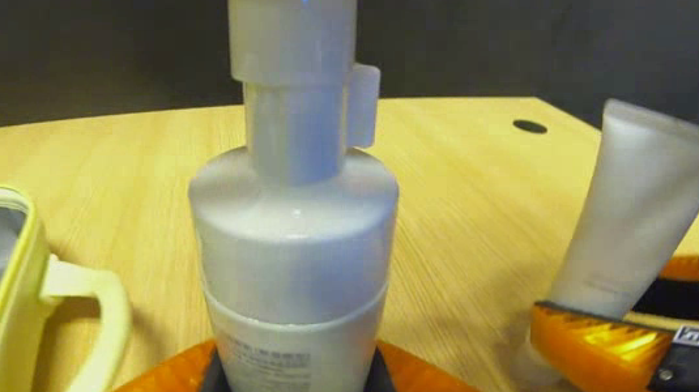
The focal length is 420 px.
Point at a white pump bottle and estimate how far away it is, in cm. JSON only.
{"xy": [294, 218], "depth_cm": 8.1}
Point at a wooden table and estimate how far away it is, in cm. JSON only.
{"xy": [471, 192], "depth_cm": 40.1}
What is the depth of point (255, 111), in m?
0.083
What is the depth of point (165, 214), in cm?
37.1
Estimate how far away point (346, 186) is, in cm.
8.8
